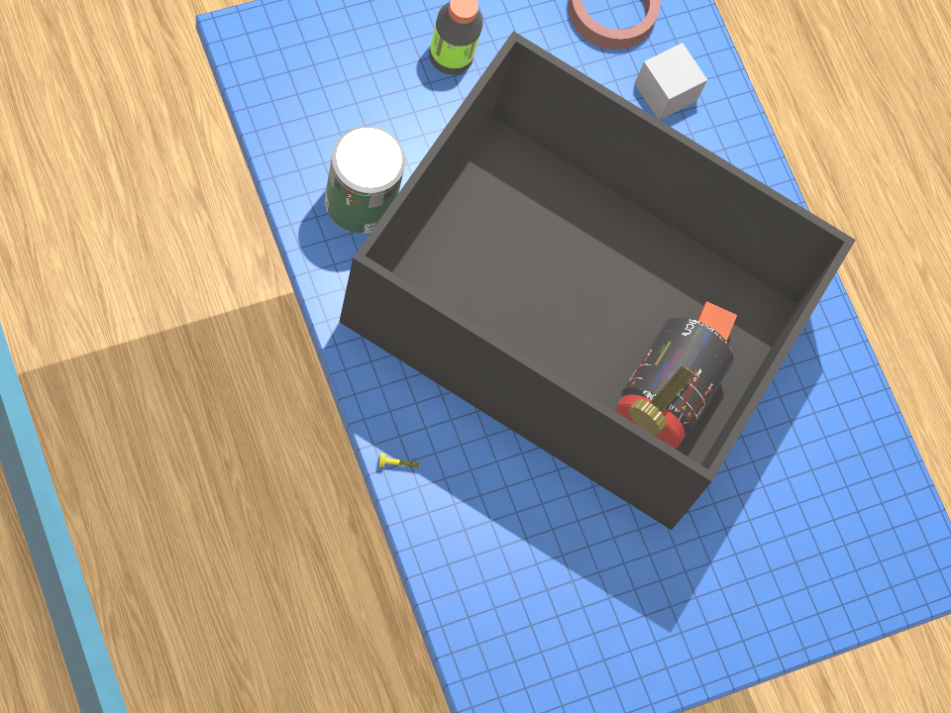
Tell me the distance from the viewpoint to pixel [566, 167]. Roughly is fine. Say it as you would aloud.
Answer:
two hundred twenty-six centimetres
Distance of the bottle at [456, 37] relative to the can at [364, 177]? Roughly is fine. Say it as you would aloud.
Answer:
twenty-one centimetres
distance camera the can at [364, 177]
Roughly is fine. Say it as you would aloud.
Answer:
two hundred ten centimetres
